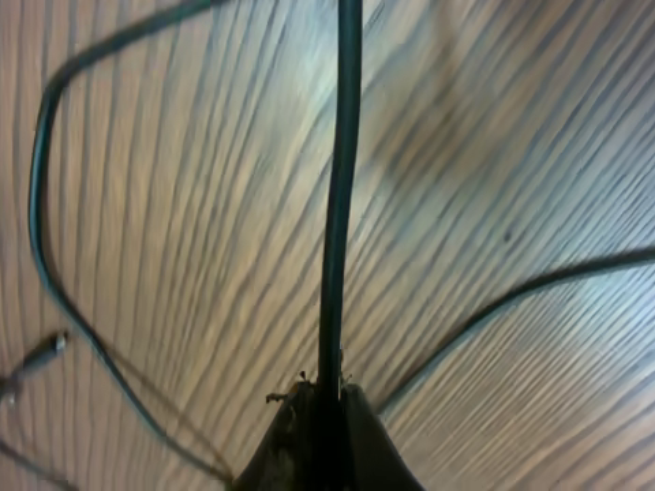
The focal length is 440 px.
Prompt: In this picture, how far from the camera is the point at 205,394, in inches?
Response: 9.2 inches

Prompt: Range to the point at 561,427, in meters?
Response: 0.190 meters

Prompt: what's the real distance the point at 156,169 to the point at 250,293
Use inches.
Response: 2.5 inches

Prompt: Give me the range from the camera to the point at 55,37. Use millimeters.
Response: 158 millimeters

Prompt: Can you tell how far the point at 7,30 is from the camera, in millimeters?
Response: 161 millimeters

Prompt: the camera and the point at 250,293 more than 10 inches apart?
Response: no

